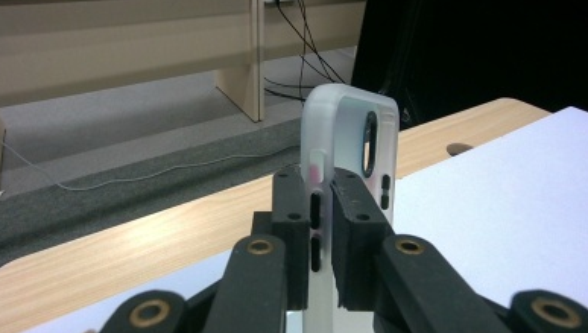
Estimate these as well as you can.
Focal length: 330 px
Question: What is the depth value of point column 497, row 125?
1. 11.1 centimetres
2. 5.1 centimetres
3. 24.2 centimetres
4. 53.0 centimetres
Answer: 4.

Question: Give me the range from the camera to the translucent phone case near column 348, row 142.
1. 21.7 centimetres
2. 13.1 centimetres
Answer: 2.

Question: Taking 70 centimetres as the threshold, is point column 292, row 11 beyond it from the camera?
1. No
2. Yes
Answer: 2.

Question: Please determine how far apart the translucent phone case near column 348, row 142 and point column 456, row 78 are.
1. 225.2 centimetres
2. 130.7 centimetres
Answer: 2.

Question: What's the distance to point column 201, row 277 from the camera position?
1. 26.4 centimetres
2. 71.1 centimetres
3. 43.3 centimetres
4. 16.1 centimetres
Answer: 1.

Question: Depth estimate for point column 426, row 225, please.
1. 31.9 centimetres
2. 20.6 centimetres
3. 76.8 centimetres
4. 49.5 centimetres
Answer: 1.

